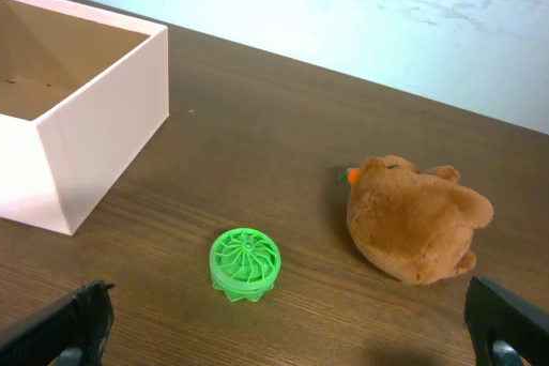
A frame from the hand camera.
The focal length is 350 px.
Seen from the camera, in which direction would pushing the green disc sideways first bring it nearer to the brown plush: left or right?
Right.
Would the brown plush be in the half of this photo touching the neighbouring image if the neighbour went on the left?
No.
